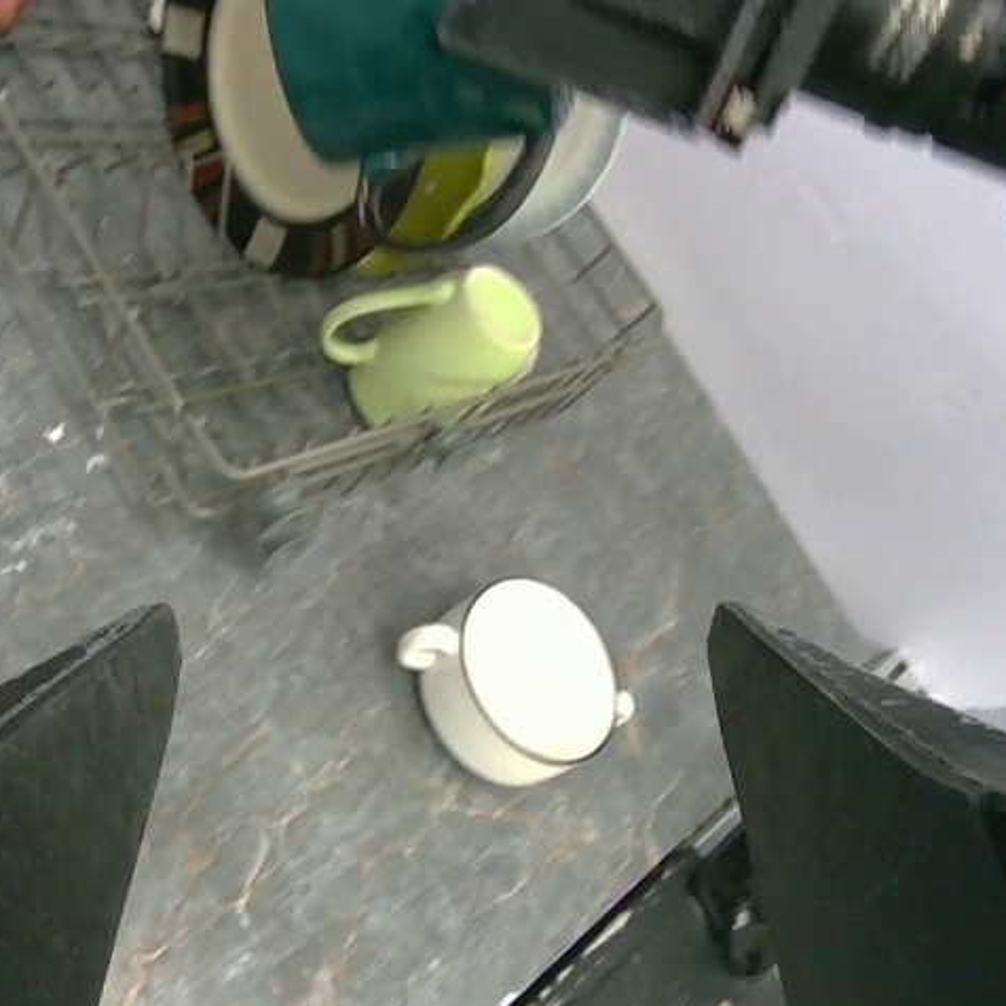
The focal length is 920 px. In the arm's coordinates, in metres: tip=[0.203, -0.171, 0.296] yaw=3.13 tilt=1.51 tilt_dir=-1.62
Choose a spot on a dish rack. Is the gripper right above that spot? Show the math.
Dish rack: at (176, 332)
Spot straight below the gripper: (33, 929)
Error right in the picture ≈ -0.002 m
Error up in the picture ≈ 0.317 m
Picture right, in the arm's axes = (cos(yaw), sin(yaw)) = (cos(3.13), sin(3.13)) = (-1.000, 0.012)
Picture up, in the arm's axes = (-sin(yaw), cos(yaw)) = (-0.012, -1.000)
Move = error right · picture right + error up · picture up = -0.002 · (-1.000, 0.012) + 0.317 · (-0.012, -1.000) = (-0.002, -0.317) m
Goal = tip + move = (0.203, -0.171) + (-0.002, -0.317) = (0.201, -0.488) m
Distance to move = √((-0.002)² + (-0.317)²) = 0.317 m
Lined up (within 0.02 m)? 0.317 ≥ 0.02, so no
